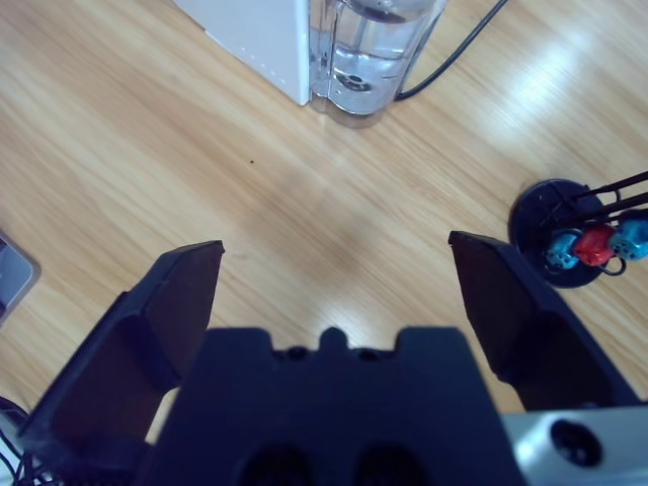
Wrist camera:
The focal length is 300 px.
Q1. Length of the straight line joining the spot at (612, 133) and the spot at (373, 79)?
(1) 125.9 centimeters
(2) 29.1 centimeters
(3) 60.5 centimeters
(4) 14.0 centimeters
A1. 2

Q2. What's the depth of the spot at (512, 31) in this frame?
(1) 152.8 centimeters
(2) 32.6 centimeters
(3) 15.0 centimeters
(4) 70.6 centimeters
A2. 2

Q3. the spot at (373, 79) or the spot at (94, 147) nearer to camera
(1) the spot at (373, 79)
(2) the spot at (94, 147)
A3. 1

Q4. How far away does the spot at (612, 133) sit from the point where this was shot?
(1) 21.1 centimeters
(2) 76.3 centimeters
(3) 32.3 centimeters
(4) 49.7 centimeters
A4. 3

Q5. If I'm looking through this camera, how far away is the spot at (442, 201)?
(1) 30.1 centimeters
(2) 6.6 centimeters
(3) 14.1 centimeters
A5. 1

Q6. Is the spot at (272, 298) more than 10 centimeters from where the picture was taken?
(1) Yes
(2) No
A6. 1

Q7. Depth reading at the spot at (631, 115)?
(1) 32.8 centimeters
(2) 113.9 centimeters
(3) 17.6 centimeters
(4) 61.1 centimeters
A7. 1

